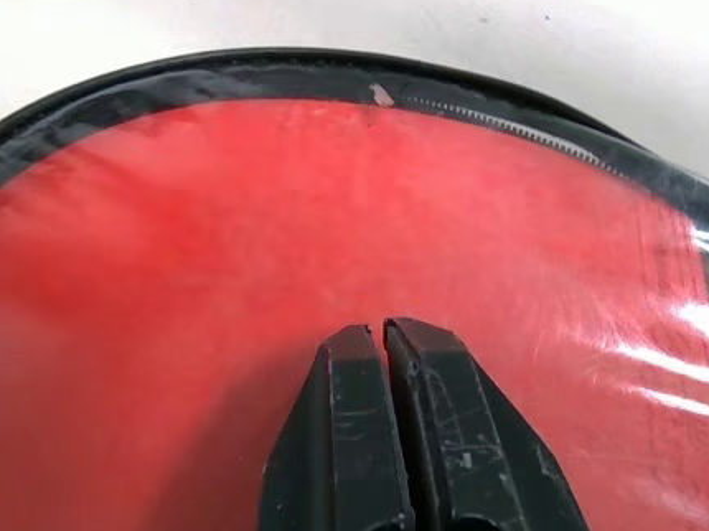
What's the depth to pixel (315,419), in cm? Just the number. 7.3
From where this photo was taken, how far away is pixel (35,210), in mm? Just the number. 123
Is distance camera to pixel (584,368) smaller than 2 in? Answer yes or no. No
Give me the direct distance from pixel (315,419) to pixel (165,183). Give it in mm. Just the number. 78
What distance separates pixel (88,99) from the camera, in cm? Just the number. 14.5
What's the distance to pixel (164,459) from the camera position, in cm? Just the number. 9.7
